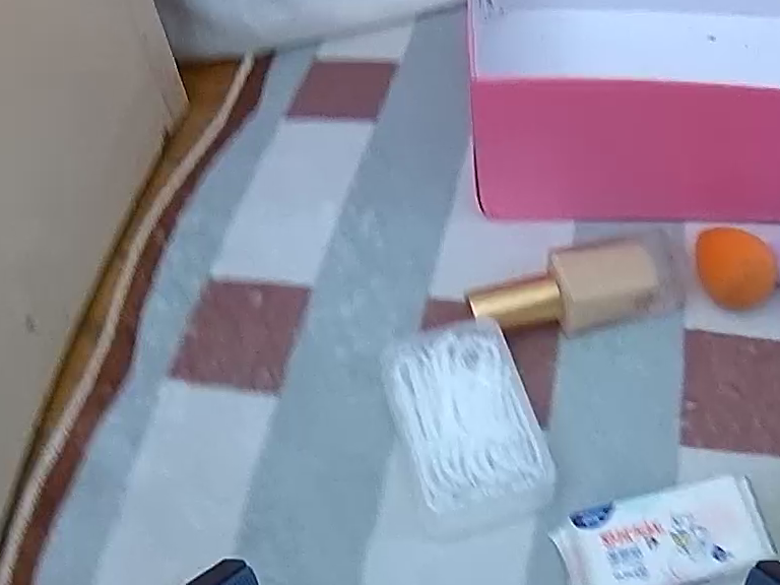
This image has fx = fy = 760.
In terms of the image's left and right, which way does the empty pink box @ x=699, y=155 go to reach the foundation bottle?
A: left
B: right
A: left
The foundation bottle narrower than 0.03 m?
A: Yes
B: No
B: No
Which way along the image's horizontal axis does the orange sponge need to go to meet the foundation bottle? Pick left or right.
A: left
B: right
A: left
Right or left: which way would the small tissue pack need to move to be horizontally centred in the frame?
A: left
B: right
A: left
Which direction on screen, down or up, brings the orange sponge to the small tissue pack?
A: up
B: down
B: down
